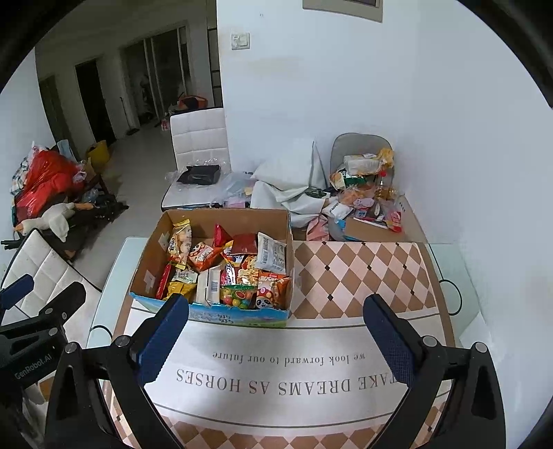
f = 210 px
Locate a checked cloth and estimate the distance from the camera (m).
359,273, 0.501 m
